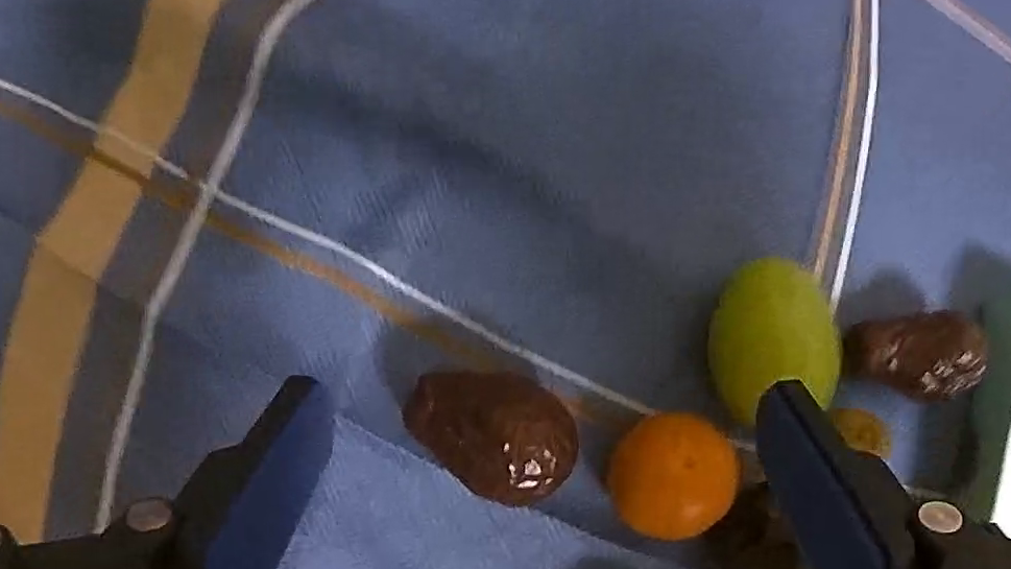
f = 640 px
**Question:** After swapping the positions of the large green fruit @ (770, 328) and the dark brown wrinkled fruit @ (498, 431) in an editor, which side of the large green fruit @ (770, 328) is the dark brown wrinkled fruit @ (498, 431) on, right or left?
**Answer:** right

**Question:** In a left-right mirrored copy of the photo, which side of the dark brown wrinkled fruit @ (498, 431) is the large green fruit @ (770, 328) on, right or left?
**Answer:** left

